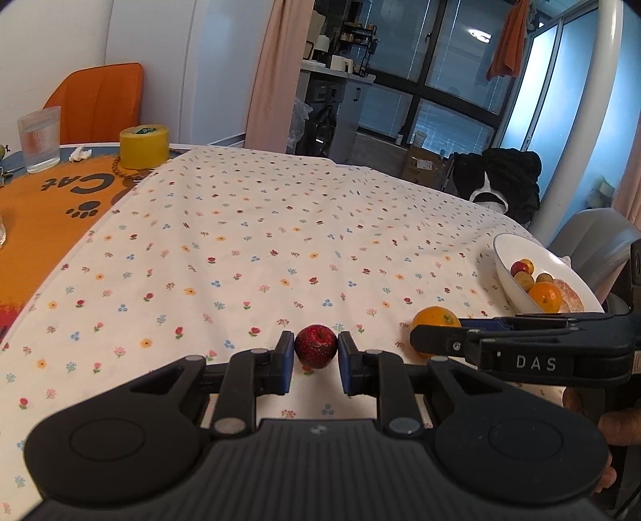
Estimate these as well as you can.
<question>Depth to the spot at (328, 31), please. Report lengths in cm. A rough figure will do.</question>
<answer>roughly 205 cm</answer>
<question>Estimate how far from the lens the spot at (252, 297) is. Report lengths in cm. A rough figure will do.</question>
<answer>roughly 22 cm</answer>
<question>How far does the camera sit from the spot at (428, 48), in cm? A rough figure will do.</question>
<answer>roughly 198 cm</answer>
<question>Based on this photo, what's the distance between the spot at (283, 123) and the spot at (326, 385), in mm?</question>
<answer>roughly 1231 mm</answer>
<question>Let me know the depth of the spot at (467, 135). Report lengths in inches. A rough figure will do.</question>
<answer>roughly 90 in</answer>
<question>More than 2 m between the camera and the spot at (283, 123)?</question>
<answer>no</answer>
